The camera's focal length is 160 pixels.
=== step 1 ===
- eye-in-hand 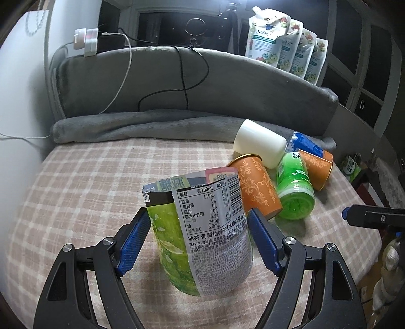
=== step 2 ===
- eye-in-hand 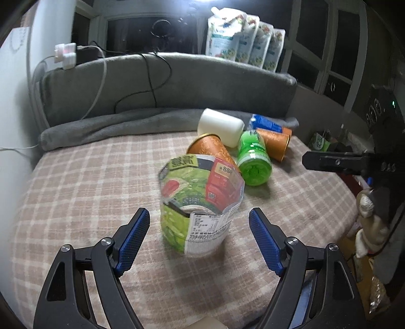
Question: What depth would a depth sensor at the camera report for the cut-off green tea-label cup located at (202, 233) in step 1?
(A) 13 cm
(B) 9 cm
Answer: B

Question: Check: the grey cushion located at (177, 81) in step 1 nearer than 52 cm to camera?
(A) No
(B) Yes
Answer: B

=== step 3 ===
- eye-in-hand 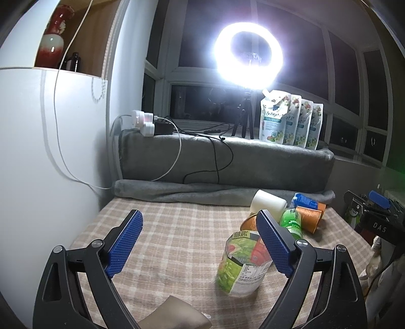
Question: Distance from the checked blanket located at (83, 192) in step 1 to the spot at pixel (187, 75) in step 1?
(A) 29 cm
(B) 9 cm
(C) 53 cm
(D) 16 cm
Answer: A

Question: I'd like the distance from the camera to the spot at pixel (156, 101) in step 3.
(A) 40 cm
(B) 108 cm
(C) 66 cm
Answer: B

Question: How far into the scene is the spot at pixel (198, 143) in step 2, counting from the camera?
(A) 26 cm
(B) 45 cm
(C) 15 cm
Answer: A

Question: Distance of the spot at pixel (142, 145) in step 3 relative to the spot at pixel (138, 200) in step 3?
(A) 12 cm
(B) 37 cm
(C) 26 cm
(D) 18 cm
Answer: D

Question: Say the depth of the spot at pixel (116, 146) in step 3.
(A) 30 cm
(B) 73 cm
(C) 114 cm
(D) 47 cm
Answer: D

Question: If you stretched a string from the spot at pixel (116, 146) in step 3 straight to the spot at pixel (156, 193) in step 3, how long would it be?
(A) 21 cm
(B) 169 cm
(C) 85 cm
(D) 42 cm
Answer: A

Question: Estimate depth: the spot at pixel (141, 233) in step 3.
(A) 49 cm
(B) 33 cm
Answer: B

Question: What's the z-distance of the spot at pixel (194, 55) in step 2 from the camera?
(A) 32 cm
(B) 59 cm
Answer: A

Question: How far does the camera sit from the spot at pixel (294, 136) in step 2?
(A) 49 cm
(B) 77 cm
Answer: A

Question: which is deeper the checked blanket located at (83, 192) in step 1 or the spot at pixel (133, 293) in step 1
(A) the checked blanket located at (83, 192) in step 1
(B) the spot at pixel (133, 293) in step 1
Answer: A

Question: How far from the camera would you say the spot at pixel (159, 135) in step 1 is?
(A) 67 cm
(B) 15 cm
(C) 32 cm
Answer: C

